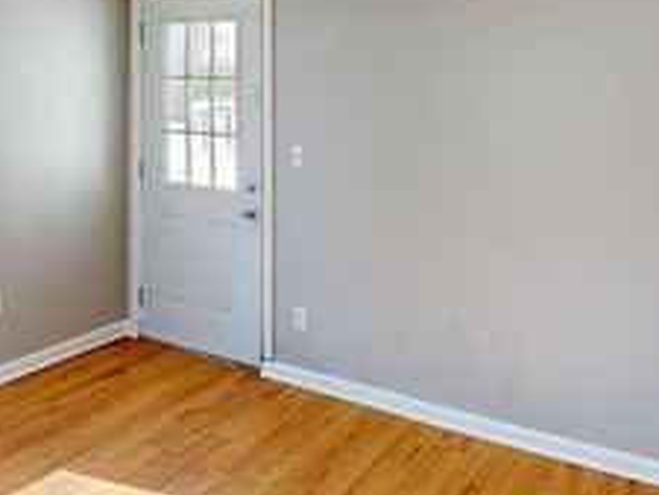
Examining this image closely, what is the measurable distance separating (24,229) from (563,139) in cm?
276

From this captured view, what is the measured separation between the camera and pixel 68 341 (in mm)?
4494

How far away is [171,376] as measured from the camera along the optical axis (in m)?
4.26

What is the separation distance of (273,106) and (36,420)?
6.24 feet

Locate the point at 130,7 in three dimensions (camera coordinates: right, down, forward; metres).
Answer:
(-1.18, -1.44, 4.53)

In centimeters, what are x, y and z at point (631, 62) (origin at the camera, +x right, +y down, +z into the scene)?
(122, -75, 312)

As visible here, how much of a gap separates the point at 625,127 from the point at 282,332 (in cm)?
205

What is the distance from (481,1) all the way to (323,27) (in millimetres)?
852

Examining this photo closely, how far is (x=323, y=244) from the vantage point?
4061 mm

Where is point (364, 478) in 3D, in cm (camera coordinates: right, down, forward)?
(14, 91, 324)

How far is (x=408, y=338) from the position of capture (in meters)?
3.85

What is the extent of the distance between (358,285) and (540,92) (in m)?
1.31

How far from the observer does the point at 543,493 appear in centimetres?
314

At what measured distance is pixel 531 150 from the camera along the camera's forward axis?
3392 mm

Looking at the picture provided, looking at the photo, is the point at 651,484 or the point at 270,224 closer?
the point at 651,484

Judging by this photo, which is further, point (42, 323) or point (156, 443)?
point (42, 323)

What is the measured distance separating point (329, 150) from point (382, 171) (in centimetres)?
32

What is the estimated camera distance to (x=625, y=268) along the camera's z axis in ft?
10.7

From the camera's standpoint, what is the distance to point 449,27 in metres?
3.52

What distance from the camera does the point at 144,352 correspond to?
15.1ft

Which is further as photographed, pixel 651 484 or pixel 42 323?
pixel 42 323
